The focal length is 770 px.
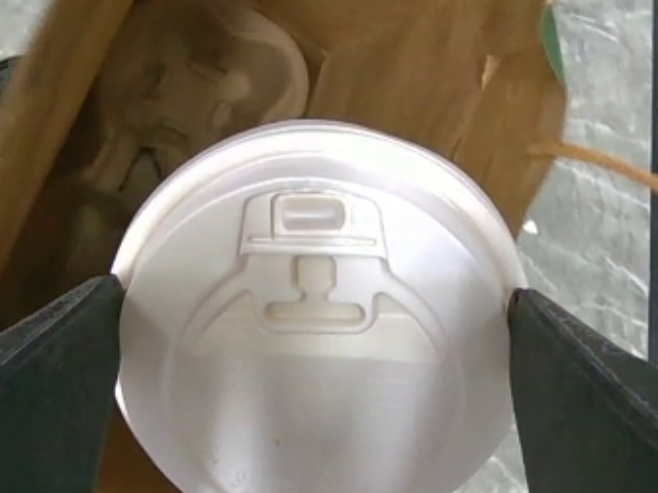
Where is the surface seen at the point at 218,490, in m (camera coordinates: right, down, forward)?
(-0.022, 0.048, 0.154)

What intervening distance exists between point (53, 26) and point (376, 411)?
12.5 cm

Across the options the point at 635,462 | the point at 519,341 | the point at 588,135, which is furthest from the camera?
the point at 588,135

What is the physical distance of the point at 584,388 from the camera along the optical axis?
100 mm

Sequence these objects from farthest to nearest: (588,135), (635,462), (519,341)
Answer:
(588,135) > (519,341) > (635,462)

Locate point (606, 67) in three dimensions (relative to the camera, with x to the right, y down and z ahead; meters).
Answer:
(0.184, -0.119, 0.497)

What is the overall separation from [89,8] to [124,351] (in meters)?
0.104

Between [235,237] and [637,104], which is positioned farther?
[637,104]

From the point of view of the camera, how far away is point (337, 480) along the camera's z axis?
15.2 centimetres

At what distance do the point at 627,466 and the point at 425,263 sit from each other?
0.062 metres

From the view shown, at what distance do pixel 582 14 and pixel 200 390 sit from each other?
0.451 metres

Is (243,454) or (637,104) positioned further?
(637,104)

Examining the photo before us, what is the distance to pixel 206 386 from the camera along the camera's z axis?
14.8 centimetres

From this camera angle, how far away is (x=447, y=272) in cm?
14.1

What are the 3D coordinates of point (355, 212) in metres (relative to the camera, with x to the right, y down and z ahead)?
(0.005, -0.006, 0.139)

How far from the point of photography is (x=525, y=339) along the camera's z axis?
131 millimetres

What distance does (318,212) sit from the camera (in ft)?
0.456

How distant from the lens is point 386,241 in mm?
140

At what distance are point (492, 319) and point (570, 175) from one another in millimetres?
361

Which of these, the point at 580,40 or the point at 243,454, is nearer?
the point at 243,454

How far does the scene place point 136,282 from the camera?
14.3 cm

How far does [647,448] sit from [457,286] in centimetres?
6.5

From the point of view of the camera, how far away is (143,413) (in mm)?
150
